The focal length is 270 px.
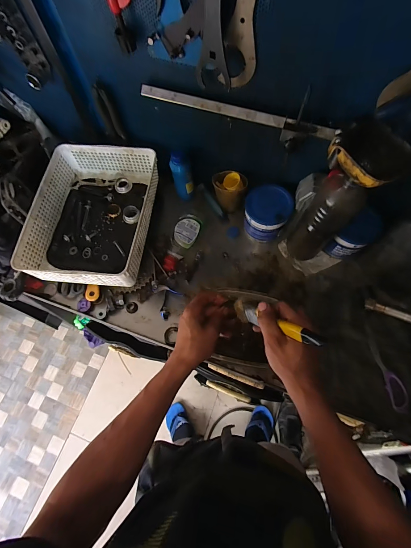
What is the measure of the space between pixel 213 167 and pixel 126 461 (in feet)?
2.042

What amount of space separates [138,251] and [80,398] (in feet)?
3.644

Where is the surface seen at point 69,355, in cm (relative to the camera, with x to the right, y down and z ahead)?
(-71.1, 42.5, 143.3)

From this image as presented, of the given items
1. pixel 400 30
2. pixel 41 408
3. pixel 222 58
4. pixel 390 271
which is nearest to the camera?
pixel 400 30

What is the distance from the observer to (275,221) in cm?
59.8

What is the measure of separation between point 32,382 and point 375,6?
173.9 centimetres

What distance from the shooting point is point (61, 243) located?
2.106 ft

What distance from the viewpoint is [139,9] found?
0.421 metres

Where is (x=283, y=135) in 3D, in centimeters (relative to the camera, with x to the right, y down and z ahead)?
(13.6, -24.2, 47.9)

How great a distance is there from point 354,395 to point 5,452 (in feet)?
5.024

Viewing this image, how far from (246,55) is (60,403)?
1545mm

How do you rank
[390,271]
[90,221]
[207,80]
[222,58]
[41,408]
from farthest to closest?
[41,408] > [90,221] > [390,271] > [207,80] > [222,58]

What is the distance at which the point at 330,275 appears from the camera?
63.0cm

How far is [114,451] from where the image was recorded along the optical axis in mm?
360

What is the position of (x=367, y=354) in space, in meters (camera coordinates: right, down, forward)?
(0.333, 0.165, 0.564)

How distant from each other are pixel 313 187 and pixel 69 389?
142.4 centimetres

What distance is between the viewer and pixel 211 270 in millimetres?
676

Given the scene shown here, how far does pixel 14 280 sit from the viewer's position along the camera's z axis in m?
0.616

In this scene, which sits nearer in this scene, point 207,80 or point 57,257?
point 207,80

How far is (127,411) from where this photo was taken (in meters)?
0.395

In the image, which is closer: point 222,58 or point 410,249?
point 222,58

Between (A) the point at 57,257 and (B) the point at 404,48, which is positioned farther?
(A) the point at 57,257

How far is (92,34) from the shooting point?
486 mm
